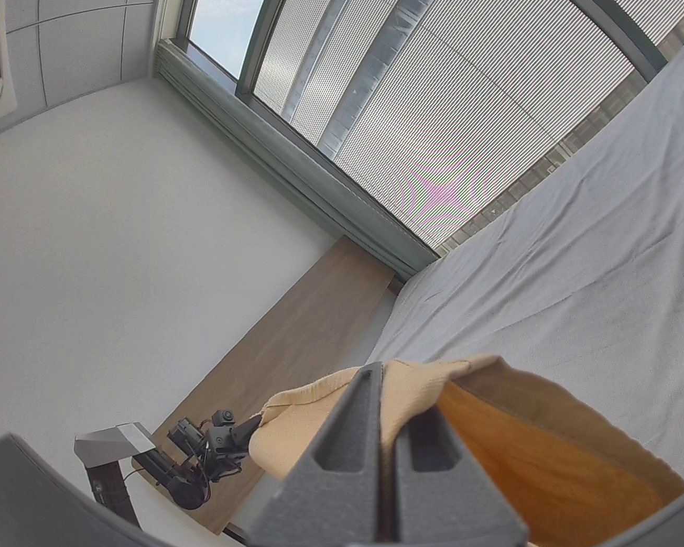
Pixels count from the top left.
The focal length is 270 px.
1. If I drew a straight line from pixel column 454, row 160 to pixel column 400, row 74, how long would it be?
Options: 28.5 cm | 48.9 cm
48.9 cm
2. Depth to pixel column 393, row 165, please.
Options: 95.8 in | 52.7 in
52.7 in
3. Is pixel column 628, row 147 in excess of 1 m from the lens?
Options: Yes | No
No
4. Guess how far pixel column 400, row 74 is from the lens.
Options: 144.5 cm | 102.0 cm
102.0 cm
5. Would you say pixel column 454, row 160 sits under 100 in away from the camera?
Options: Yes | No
Yes
